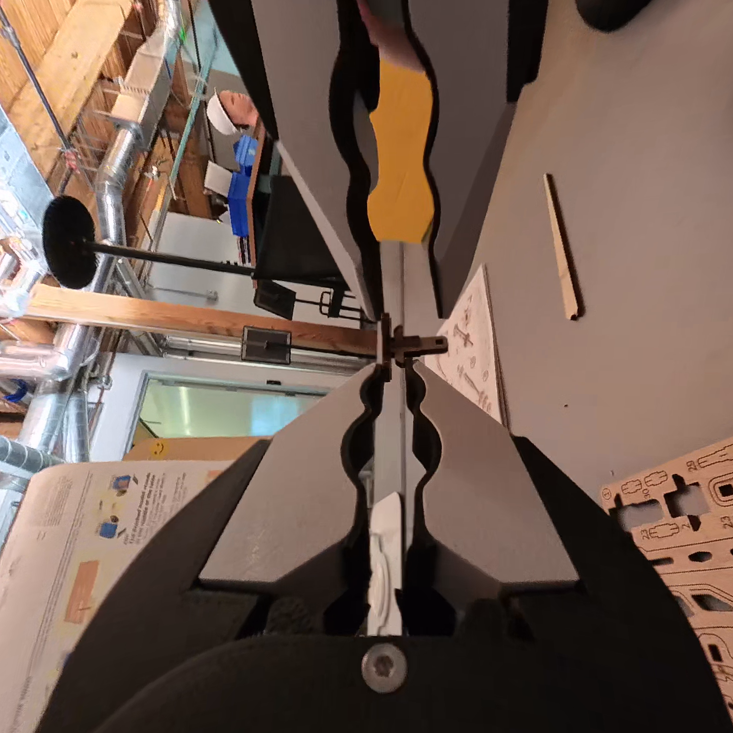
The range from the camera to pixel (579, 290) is 197 mm.
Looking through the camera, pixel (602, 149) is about 199 mm away.
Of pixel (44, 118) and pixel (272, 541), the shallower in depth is pixel (272, 541).
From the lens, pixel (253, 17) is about 118 mm away.
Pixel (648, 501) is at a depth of 136 mm.
